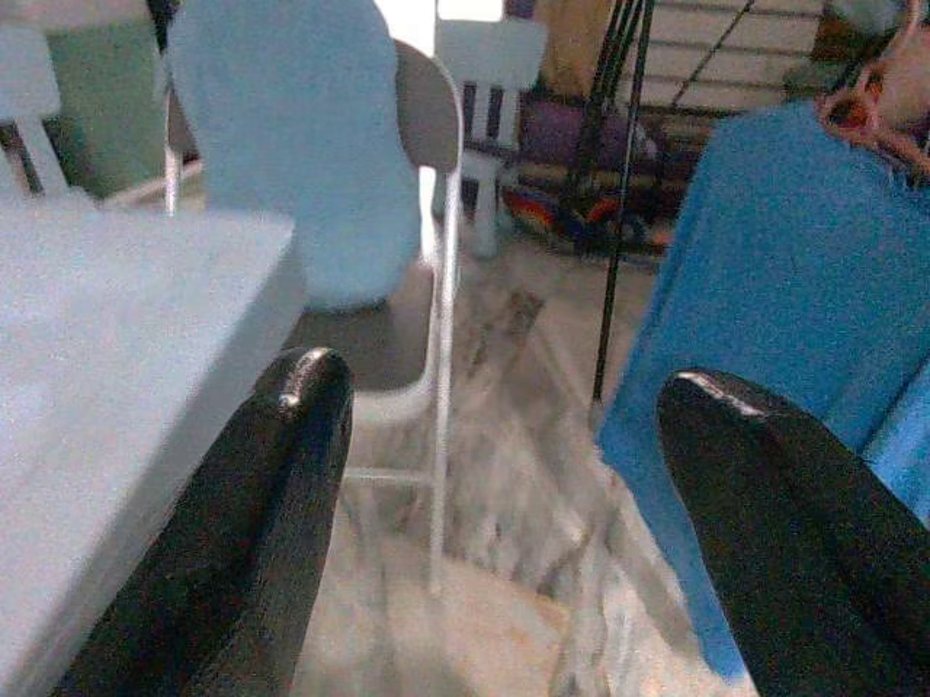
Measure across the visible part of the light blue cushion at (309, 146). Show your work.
True size ≈ 24.7 cm
Edge pixels: (206, 164), (398, 132)
Apparent size = √((398 - 206)² + (164 - 132)²) = 195 px
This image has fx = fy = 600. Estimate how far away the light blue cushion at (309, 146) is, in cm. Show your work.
Depth = focal length × true size / apparent size = 600 × 24.7 / 195 = 76.0 cm
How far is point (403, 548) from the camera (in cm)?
99.6
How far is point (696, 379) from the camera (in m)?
0.095
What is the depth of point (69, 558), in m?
0.151
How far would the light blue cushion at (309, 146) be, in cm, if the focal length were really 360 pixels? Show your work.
Depth = focal length × true size / apparent size = 360 × 24.7 / 195 = 45.6 cm
